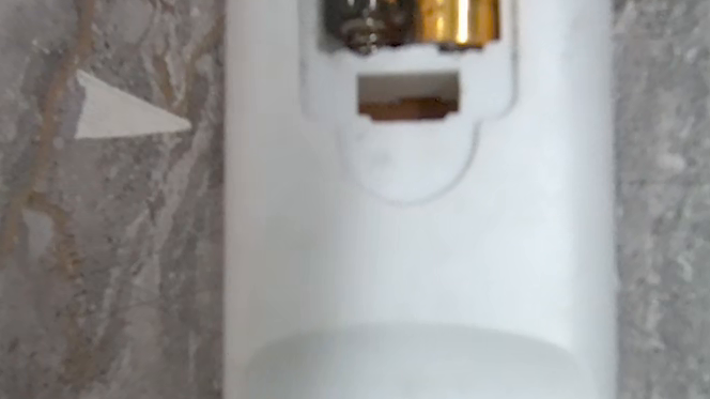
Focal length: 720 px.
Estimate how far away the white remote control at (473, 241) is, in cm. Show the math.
Physical size ≈ 4.6 cm
Opposite edges: (226, 241), (614, 241)
Size in pixels = 614 - 226 = 388 px
Depth = focal length · physical size / size in pixels = 720 · 4.6 / 388 = 8.5 cm
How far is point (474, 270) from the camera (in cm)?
8.2
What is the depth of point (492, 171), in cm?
8.2
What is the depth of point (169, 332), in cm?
10.9
